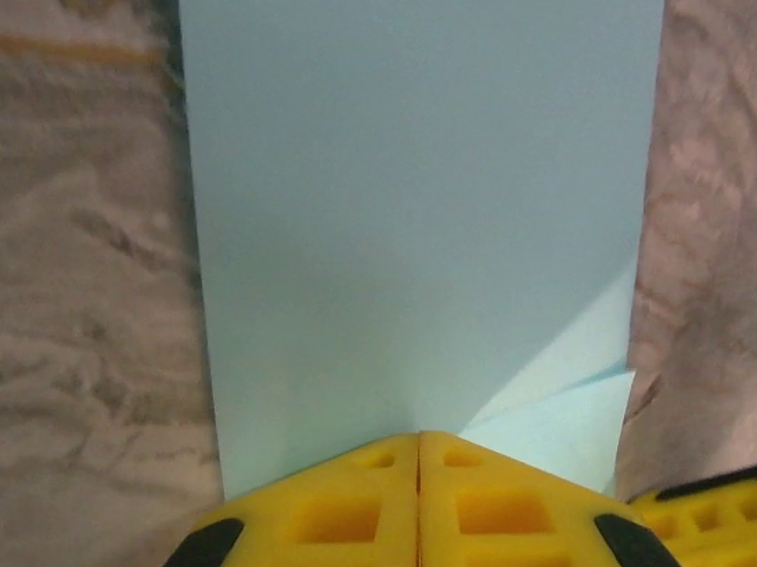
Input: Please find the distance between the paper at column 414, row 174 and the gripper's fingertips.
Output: Approximately 49 mm
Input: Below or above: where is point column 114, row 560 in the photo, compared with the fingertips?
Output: Below
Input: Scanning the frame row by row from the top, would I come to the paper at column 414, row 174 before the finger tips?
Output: Yes
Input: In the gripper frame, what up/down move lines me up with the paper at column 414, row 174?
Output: Up by 46 mm
